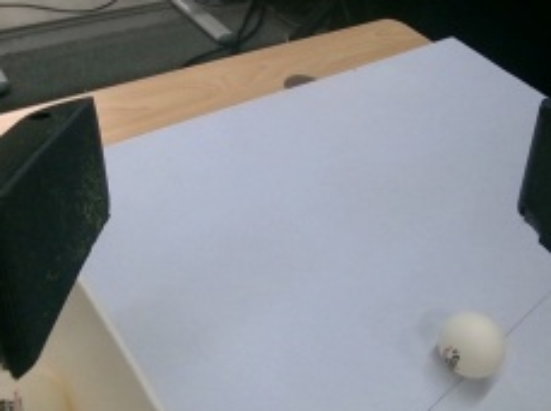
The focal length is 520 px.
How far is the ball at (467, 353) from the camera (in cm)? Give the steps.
Physical span: about 4.1 cm
Opposite edges: (462, 378), (478, 312)
Span in the image = sqrt((478 - 462)^2 + (378 - 312)^2) = 68 px
Depth = focal length * physical span / span in the image = 520 * 4.1 / 68 = 31.4 cm
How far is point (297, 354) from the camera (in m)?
0.322
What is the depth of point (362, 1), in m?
1.675
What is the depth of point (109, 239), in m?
0.360
